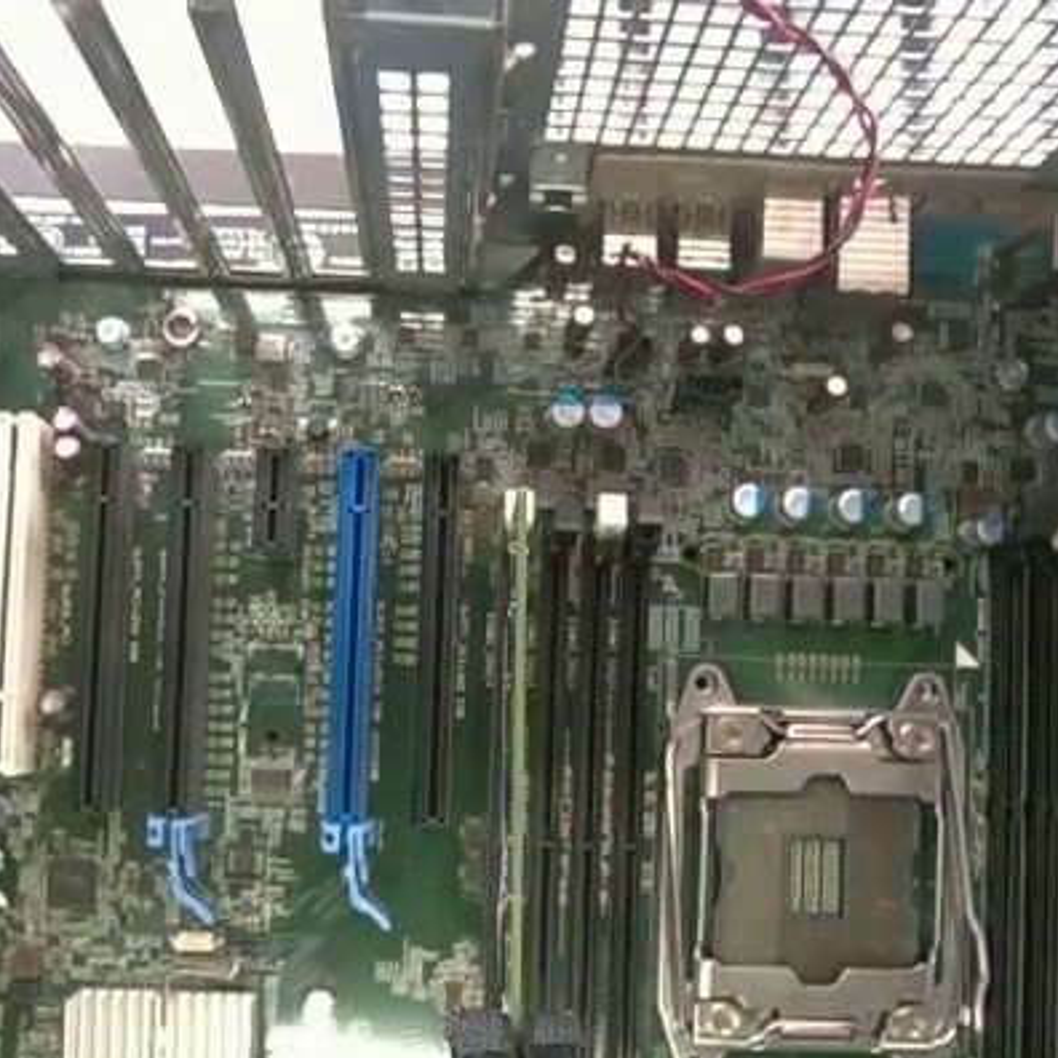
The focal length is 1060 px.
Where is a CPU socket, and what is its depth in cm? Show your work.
Pixel: (818, 920)
Opposite edges: (820, 712), (820, 1048)
Size in pixels = 1048 - 712 = 336 px
Actual size ≈ 8.2 cm
Depth = focal length · actual size / size in pixels = 1060 · 8.2 / 336 = 25.9 cm
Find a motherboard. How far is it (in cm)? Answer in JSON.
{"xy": [386, 666], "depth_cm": 26.2}
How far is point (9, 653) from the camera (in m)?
0.245
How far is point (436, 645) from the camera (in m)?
0.255
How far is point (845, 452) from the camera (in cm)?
26.6
